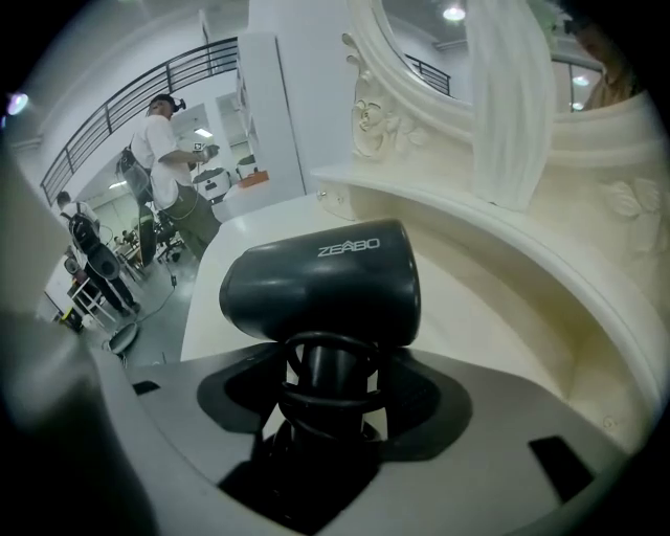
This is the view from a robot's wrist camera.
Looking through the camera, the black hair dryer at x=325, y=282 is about 9 cm away.
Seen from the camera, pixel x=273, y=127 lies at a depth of 83 cm.
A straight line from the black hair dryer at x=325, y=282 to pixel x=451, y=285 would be 15 cm long.
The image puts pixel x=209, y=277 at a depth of 22 cm.
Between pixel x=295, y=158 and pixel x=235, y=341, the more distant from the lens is pixel x=295, y=158.
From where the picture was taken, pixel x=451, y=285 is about 15 cm away.
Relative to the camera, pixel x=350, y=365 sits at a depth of 9 cm.
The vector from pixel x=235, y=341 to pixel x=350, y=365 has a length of 12 cm.
